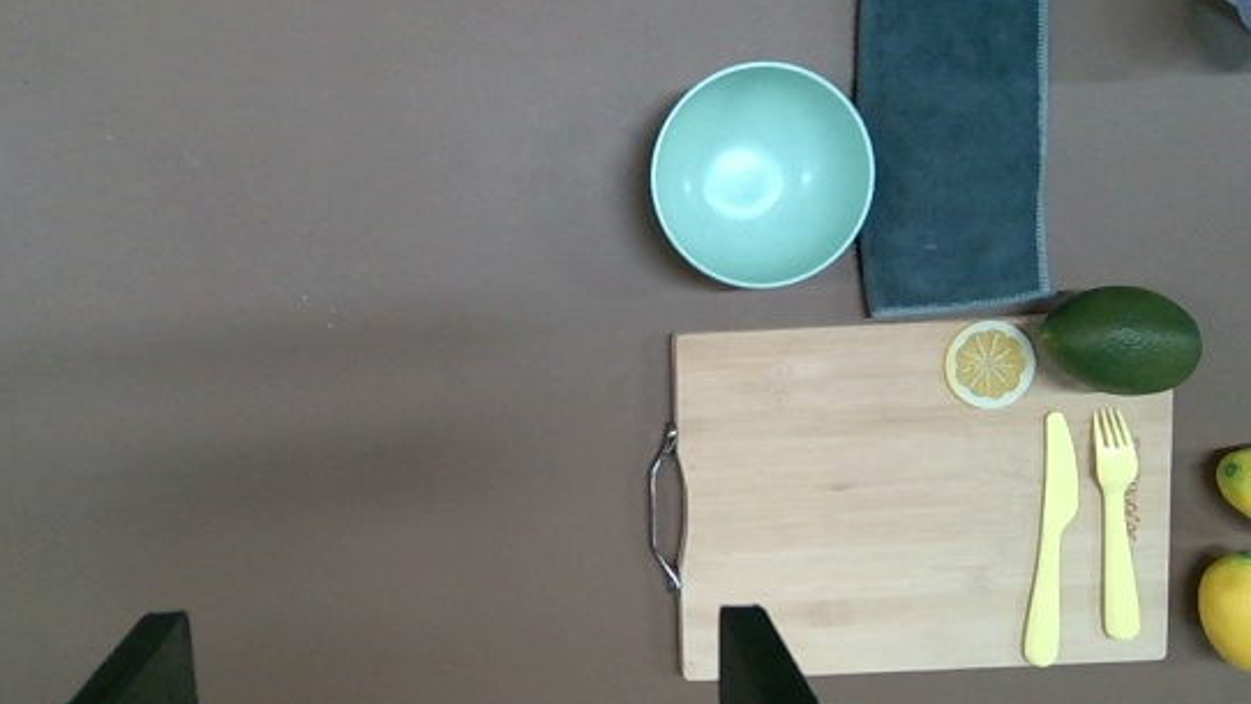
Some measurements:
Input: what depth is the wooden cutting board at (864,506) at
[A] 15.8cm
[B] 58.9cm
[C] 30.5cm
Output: [B]
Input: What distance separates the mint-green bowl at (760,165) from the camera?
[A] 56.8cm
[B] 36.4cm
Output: [A]
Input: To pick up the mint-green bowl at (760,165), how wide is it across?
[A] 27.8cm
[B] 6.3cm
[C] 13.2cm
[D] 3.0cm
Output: [C]
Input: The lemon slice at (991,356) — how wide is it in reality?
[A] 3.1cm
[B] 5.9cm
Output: [B]
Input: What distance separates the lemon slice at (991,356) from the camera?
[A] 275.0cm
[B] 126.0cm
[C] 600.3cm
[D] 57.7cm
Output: [D]
